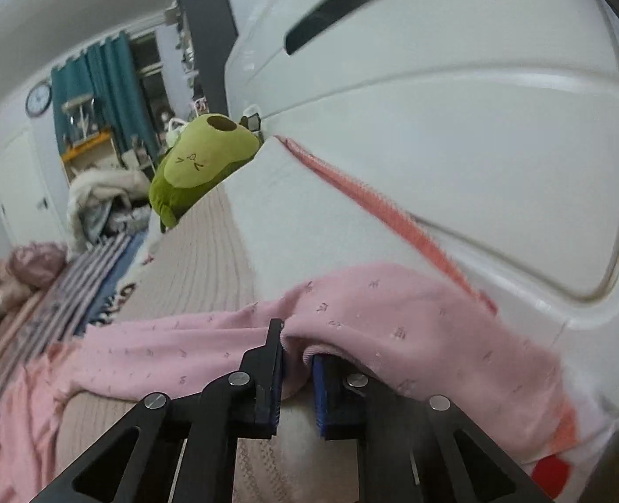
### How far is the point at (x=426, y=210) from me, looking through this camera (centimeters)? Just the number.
26.7

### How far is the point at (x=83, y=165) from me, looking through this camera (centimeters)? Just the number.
195.3

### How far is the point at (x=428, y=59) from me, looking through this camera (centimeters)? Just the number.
18.8

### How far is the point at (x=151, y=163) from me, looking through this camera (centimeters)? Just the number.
225.9

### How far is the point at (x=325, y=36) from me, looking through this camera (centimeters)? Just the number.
31.0

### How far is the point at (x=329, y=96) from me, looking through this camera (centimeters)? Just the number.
36.9

